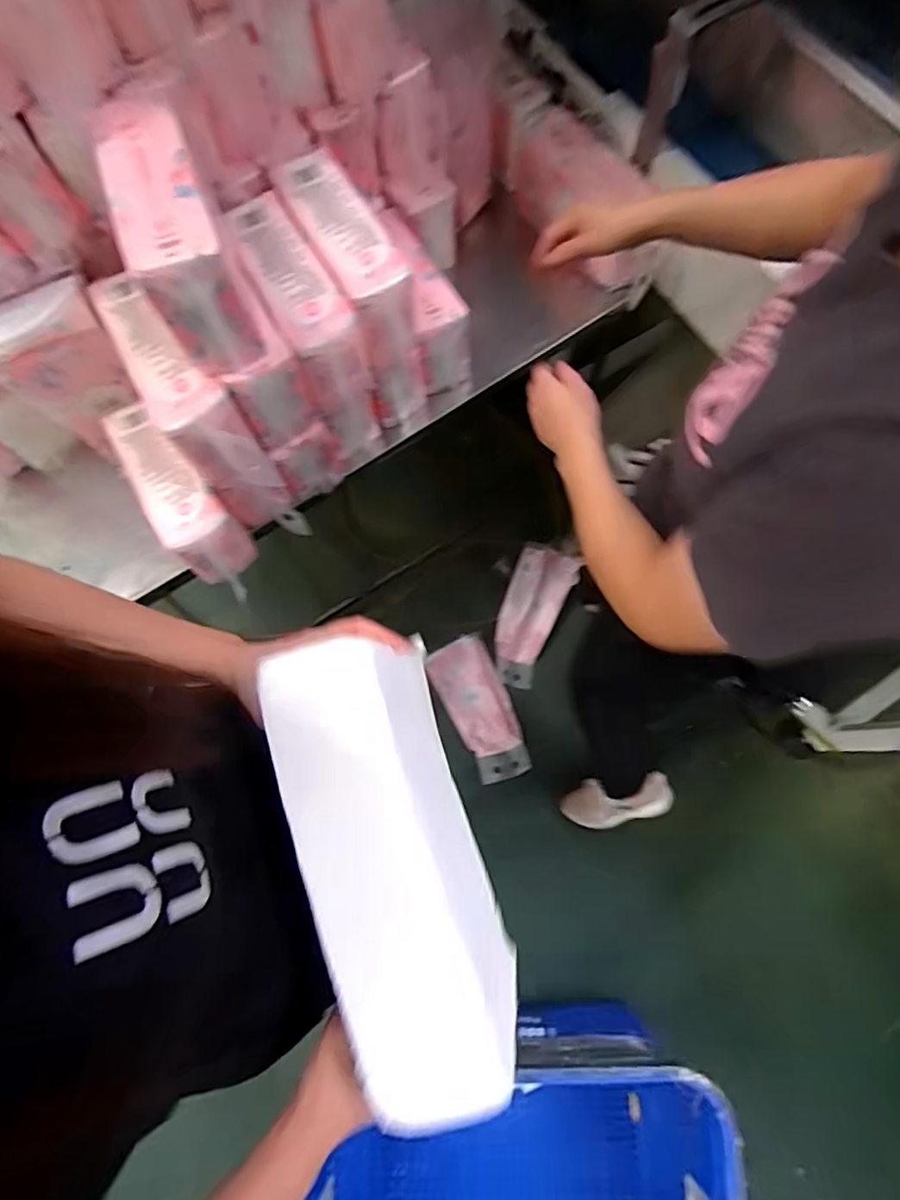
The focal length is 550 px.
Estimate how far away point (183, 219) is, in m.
0.544
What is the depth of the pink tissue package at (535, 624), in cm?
140.0
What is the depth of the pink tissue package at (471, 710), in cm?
133.8
